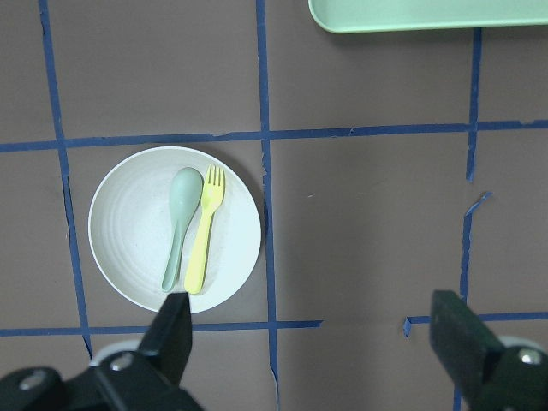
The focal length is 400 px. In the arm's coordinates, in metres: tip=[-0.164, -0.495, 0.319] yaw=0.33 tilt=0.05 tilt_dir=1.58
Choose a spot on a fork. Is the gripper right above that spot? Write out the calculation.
Fork: at (214, 184)
Spot straight below the gripper: (292, 193)
Error right in the image ≈ -0.090 m
Error up in the image ≈ 0.014 m
Image right, in the arm's axes = (cos(yaw), sin(yaw)) = (cos(0.33), sin(0.33)) = (0.946, 0.324)
Image up, in the arm's axes = (-sin(yaw), cos(yaw)) = (-0.324, 0.946)
Move = error right · image right + error up · image up = -0.090 · (0.946, 0.324) + 0.014 · (-0.324, 0.946) = (-0.090, -0.016) m
New position = tip + move = (-0.164, -0.495) + (-0.090, -0.016) = (-0.254, -0.511) m
Distance to move = √((-0.090)² + (-0.016)²) = 0.091 m
Lined up (within 0.02 m)? 0.091 ≥ 0.02, so no
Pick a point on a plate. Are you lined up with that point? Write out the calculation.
Plate: at (130, 231)
Spot straight below the gripper: (292, 193)
Error right in the image ≈ -0.196 m
Error up in the image ≈ -0.043 m
Image right, in the arm's axes = (cos(yaw), sin(yaw)) = (cos(0.33), sin(0.33)) = (0.946, 0.324)
Image up, in the arm's axes = (-sin(yaw), cos(yaw)) = (-0.324, 0.946)
Move = error right · image right + error up · image up = -0.196 · (0.946, 0.324) + (-0.043) · (-0.324, 0.946) = (-0.171, -0.104) m
New position = tip + move = (-0.164, -0.495) + (-0.171, -0.104) = (-0.335, -0.599) m
Distance to move = √((-0.171)² + (-0.104)²) = 0.200 m
Lined up (within 0.02 m)? 0.200 ≥ 0.02, so no
